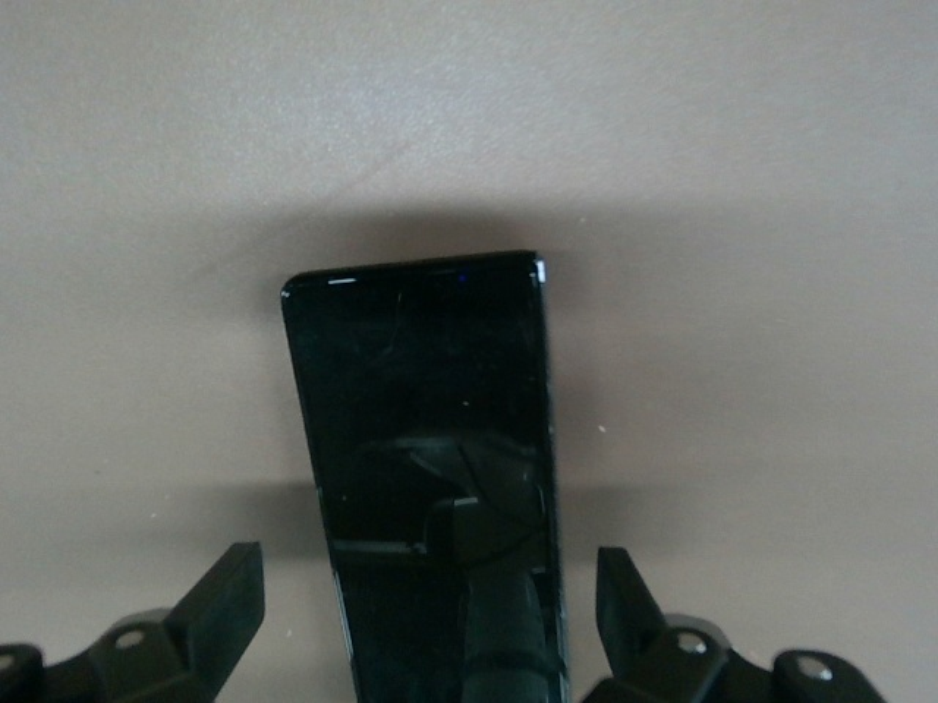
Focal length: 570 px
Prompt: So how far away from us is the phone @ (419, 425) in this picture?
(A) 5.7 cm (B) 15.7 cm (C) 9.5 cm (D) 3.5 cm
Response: (B) 15.7 cm

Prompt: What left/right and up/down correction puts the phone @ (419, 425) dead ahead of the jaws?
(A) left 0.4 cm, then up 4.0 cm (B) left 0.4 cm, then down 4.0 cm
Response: (A) left 0.4 cm, then up 4.0 cm

